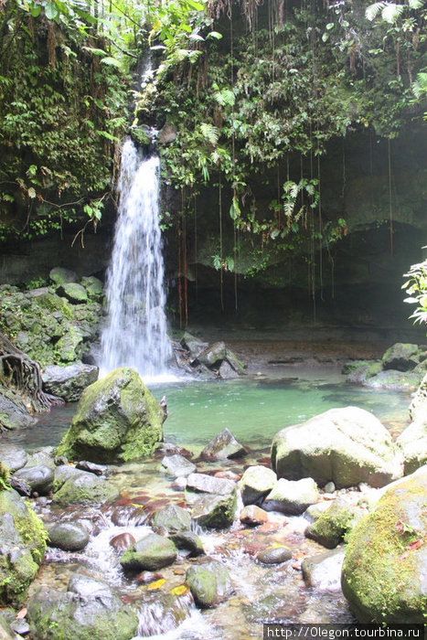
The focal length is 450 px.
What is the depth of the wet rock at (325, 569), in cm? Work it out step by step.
Edges: (337, 547), (337, 591)
True size ≈ 29.8 cm
Size in pixels = 591 - 547 = 44 px
Depth = focal length * true size / size in pixels = 450 * 29.8 / 44 = 304.8 cm
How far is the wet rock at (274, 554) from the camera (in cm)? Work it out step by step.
Edges: (255, 557), (292, 553)
True size ≈ 28.2 cm
Size in pixels = sqrt((292 - 255)^2 + (557 - 553)^2) = 37 px
Depth = focal length * true size / size in pixels = 450 * 28.2 / 37 = 343.0 cm
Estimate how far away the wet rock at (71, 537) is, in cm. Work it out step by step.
Edges: (47, 536), (89, 536)
True size ≈ 34.0 cm
Size in pixels = 89 - 47 = 42 px
Depth = focal length * true size / size in pixels = 450 * 34.0 / 42 = 364.3 cm
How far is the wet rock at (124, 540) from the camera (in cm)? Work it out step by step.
Edges: (111, 546), (133, 536)
True size ≈ 19.6 cm
Size in pixels = sqrt((133 - 111)^2 + (546 - 536)^2) = 24 px
Depth = focal length * true size / size in pixels = 450 * 19.6 / 24 = 367.5 cm
